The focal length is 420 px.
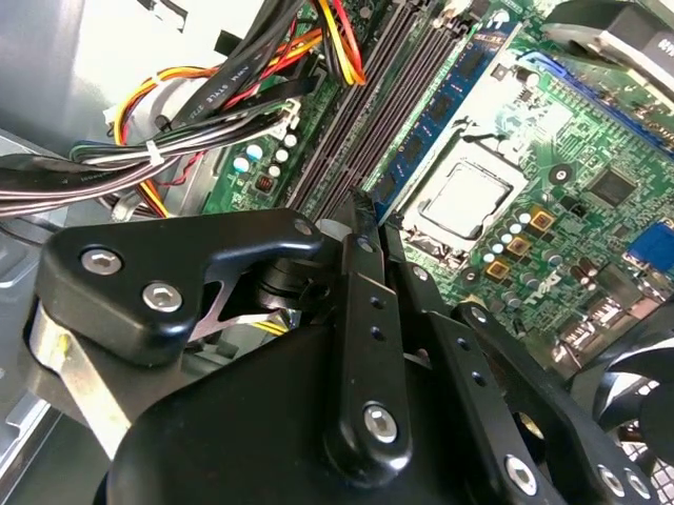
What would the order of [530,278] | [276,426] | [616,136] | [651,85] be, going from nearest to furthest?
[276,426] → [651,85] → [616,136] → [530,278]

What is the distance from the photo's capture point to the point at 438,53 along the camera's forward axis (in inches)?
7.19

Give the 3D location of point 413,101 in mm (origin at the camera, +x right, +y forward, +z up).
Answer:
(37, 195, 70)

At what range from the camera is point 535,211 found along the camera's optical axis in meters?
0.227

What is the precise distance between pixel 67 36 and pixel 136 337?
0.677 feet

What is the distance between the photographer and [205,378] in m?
0.067

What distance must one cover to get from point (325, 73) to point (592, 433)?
0.494ft

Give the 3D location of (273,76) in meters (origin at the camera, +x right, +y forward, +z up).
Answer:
(-0.024, 0.161, 0.067)

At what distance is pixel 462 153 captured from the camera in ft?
0.678

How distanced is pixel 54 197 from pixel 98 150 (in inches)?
0.84

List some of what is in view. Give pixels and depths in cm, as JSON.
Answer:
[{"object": "processor socket", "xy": [464, 200], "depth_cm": 21.9}]

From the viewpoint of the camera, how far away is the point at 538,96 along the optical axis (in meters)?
0.196

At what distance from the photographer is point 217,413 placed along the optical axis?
6.0 cm

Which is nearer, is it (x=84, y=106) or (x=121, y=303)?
(x=121, y=303)

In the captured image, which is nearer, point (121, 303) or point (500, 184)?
point (121, 303)

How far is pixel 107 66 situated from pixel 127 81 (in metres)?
0.011

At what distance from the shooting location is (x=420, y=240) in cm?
23.4

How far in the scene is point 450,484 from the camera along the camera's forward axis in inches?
2.62
